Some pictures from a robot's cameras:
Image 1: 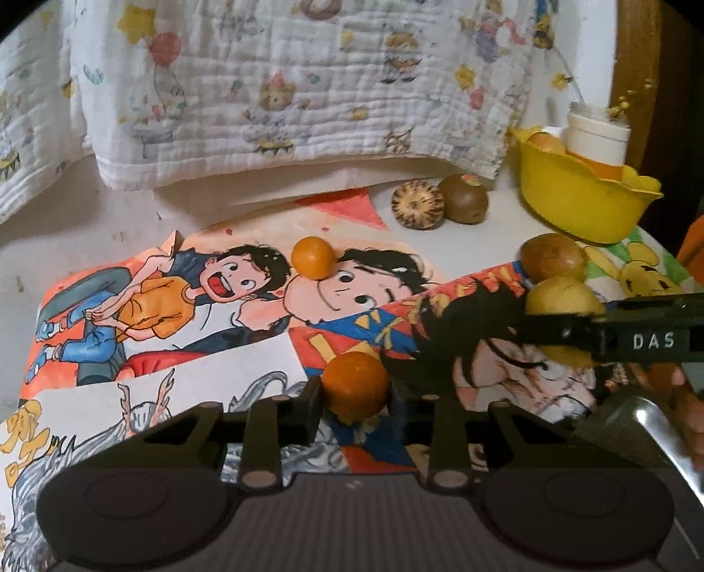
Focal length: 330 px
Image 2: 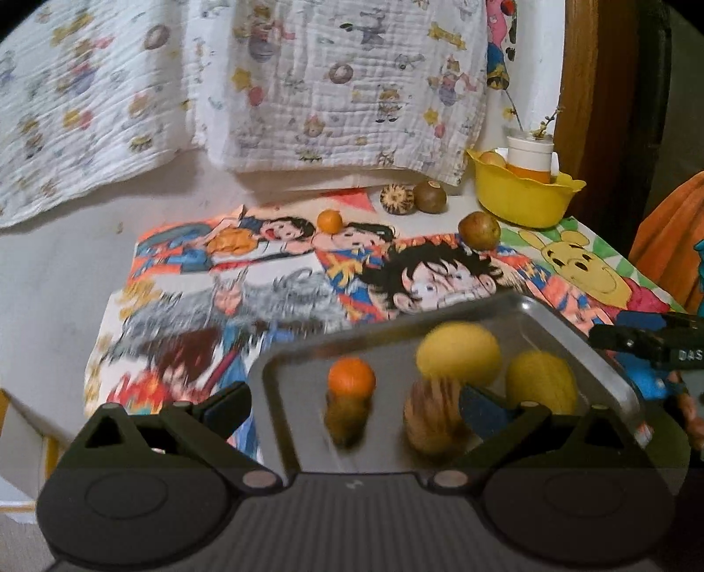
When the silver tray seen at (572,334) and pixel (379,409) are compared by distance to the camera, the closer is pixel (379,409).
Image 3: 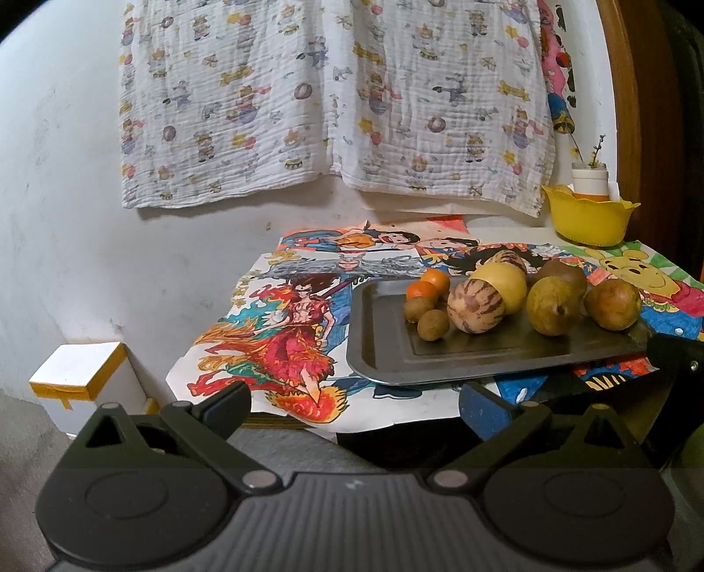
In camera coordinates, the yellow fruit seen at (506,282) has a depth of 28.7cm.
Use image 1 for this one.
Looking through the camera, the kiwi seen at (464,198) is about 31.5cm away.
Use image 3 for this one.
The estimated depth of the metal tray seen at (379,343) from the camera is 28.2cm.
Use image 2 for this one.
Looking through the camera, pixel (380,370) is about 25.5cm away.
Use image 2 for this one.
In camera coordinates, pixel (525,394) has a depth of 18.7cm.
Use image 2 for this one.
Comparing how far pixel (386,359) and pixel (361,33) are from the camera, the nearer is pixel (386,359).
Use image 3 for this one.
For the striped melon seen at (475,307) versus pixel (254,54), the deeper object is pixel (254,54).
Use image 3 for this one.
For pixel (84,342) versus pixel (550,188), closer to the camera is pixel (550,188).
